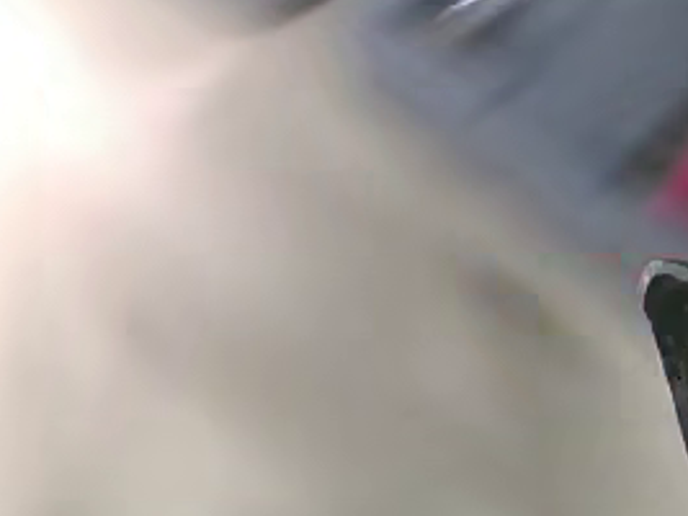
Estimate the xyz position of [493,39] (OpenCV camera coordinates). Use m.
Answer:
(0.030, -0.045, 0.210)

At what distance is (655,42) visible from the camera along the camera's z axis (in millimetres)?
218

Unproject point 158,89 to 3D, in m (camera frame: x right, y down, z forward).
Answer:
(-0.038, -0.034, 0.201)

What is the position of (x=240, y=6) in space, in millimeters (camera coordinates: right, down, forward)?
(-22, -53, 212)

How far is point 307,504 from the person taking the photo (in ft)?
0.555

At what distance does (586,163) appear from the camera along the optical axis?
0.201 metres

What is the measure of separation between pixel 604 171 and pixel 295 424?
7.8 centimetres

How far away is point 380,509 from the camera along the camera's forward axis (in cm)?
17.0

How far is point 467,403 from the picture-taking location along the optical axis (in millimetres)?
182

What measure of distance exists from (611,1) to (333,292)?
0.091 metres

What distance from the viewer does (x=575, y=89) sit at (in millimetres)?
210

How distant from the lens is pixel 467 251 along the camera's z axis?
19.7 centimetres

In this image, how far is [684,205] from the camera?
19.7 centimetres

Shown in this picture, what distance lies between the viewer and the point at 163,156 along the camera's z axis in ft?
0.637

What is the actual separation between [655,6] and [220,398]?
12.7 cm

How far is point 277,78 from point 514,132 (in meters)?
0.049
